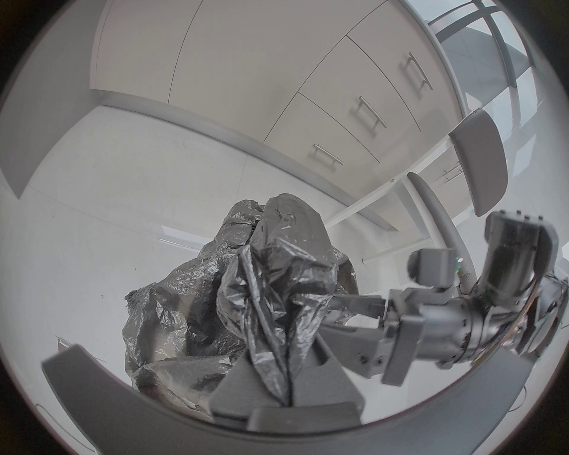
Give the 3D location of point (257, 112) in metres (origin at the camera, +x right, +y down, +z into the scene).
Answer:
(-0.087, -0.378, 0.423)

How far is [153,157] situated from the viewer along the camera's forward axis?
37.3cm

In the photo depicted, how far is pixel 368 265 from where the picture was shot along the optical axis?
800mm

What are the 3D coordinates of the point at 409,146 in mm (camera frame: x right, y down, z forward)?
(521, -338, 479)

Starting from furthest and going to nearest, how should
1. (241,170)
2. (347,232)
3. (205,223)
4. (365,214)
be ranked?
(365,214)
(347,232)
(241,170)
(205,223)

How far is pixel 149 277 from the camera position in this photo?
0.268 m

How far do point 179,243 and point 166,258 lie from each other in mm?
50

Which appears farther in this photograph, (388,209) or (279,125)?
(388,209)

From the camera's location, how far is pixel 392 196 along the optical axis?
0.760 m

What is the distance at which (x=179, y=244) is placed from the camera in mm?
338

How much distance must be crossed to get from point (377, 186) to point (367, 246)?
0.376 metres

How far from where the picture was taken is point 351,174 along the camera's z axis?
64.7cm

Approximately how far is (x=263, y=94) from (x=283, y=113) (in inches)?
3.38

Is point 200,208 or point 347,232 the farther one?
point 347,232

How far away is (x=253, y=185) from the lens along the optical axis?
0.563m

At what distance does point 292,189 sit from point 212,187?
0.360 m

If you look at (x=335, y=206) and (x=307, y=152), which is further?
(x=335, y=206)

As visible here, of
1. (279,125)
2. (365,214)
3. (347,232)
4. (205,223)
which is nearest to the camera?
(205,223)

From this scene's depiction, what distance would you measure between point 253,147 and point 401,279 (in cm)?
135.8

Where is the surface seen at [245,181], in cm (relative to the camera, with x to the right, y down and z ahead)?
(-14.3, -17.3, 54.9)

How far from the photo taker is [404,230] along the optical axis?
1.065 metres

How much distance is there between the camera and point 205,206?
1.381 ft

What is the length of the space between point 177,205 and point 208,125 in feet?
1.148
